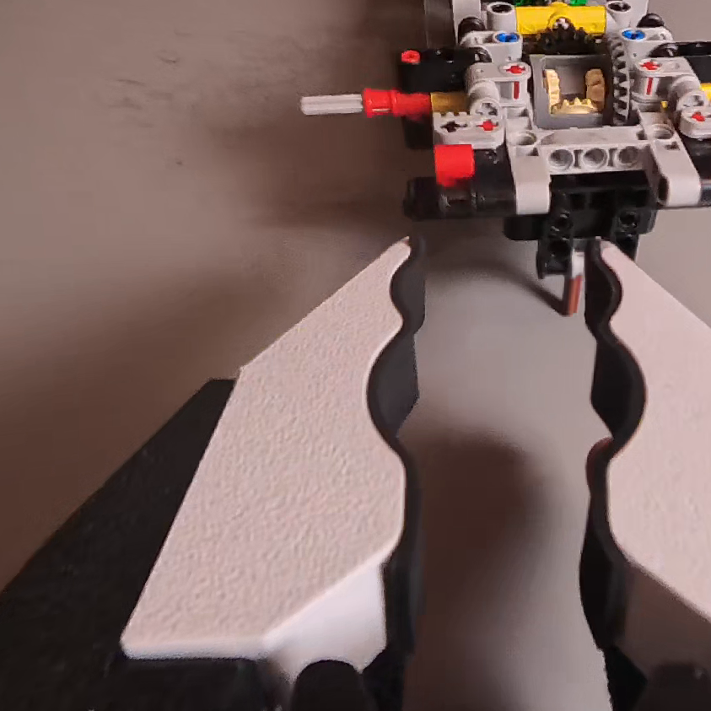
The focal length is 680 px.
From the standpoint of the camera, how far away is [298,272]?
208 mm

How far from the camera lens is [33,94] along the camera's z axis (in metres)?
0.256

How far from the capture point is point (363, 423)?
0.090 m

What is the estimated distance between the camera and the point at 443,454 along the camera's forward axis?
0.574ft

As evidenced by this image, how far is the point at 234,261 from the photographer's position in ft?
0.698

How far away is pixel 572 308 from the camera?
18.4 centimetres

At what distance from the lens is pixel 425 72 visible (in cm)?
15.9

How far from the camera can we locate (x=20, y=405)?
0.654ft
